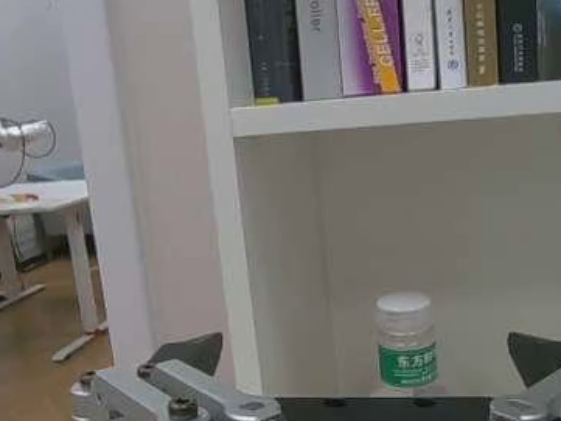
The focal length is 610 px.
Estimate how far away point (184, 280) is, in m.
0.664
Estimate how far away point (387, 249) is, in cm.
61.6
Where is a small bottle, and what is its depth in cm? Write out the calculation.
Location: (406, 334)
Opposite edges: (378, 344), (435, 344)
Size in the image = 435 - 378 = 57 px
Physical size ≈ 3.9 cm
Distance = focal length × physical size / size in the image = 610 × 3.9 / 57 = 41.7 cm
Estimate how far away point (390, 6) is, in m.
0.398
